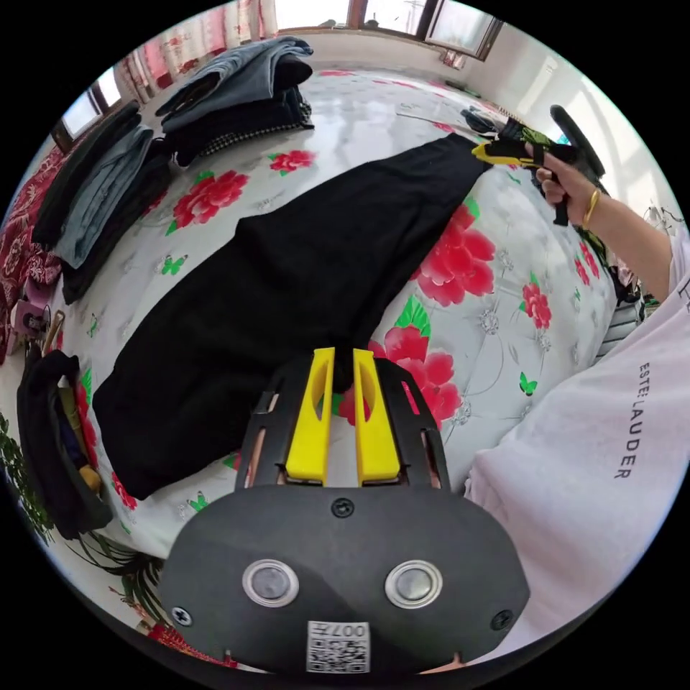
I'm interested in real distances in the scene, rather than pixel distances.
The spot at pixel [430, 194] and the spot at pixel [221, 320] are 37.6 centimetres apart.
In the comparison between the spot at pixel [328, 218] and the spot at pixel [217, 393], the closer to the camera is the spot at pixel [217, 393].
The distance from the camera to the spot at pixel [430, 194] is 26.5 centimetres.
The z-distance from the camera to the spot at pixel [419, 207] is 26.0 centimetres.
From the viewpoint of this photo, the spot at pixel [221, 249] is 23.5 centimetres away.
The spot at pixel [221, 249] and the spot at pixel [479, 370] are 39.4 centimetres apart.
Measured point to point, the spot at pixel [419, 207] and the spot at pixel [217, 393] are 38.5 centimetres apart.
